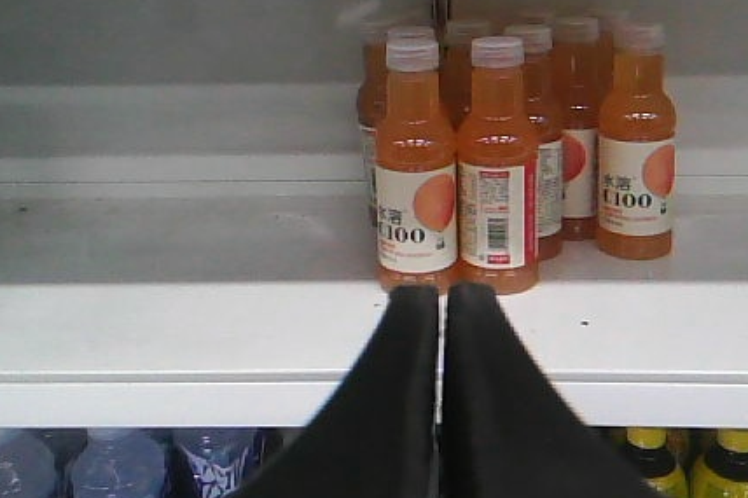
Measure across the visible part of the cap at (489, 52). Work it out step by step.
True size ≈ 3.8 cm
Opposite edges: (472, 52), (523, 52)
Apparent size = 523 − 472 = 51 px
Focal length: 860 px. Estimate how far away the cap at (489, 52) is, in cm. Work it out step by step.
Distance from the camera = focal length × true size ÷ apparent size = 860 × 3.8 ÷ 51 = 64.1 cm
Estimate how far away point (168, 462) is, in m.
0.72
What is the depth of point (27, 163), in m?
0.90
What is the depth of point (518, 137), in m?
0.65
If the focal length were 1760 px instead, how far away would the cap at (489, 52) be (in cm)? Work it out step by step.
Distance from the camera = focal length × true size ÷ apparent size = 1760 × 3.8 ÷ 51 = 131.1 cm
